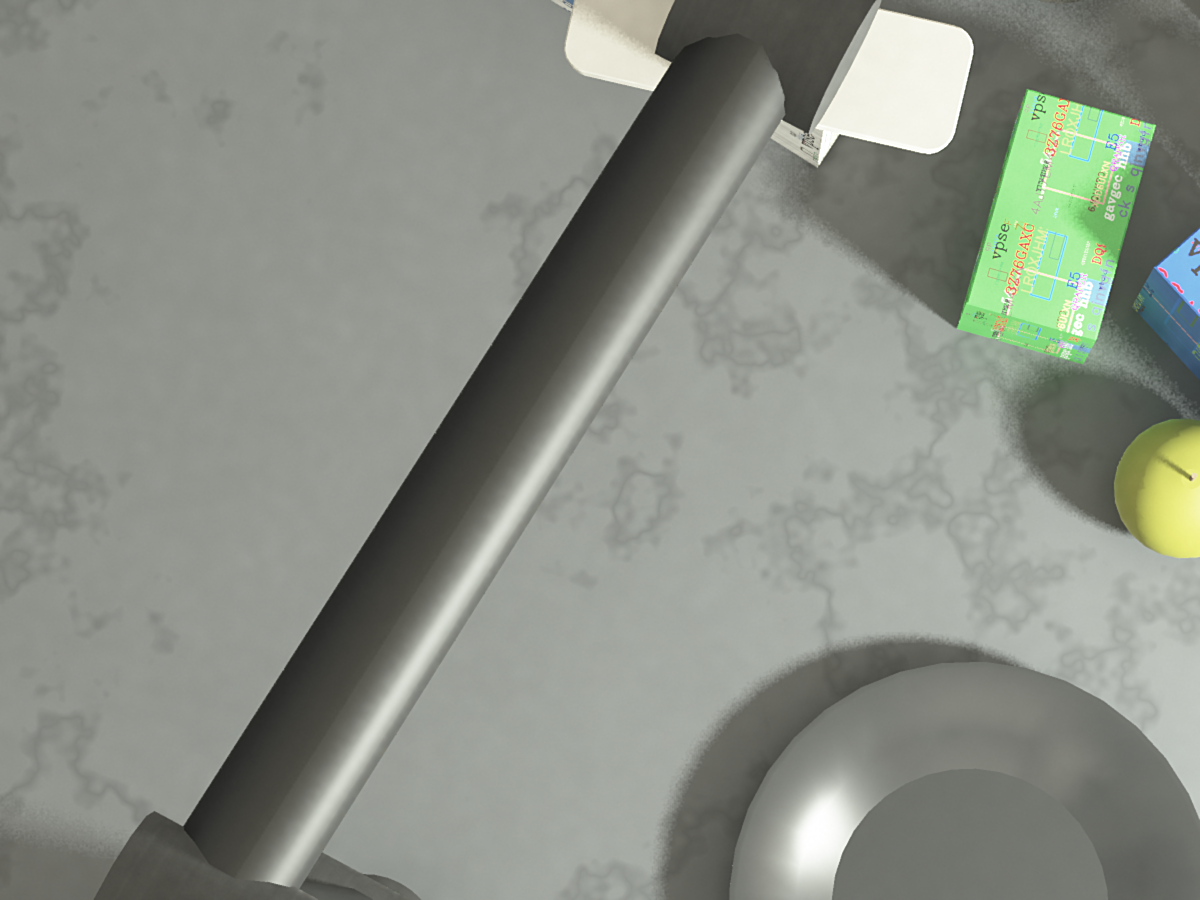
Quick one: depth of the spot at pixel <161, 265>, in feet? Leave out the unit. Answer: 7.1
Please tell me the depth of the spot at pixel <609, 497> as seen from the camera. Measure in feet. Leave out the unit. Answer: 7.1
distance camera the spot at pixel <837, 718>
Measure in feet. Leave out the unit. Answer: 7.0
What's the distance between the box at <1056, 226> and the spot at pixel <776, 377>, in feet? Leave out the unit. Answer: 0.5
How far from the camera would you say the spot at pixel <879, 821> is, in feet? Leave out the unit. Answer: 7.0
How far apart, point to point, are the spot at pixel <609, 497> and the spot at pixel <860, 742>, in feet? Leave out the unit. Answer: 0.5
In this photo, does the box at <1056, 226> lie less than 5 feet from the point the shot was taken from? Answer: No
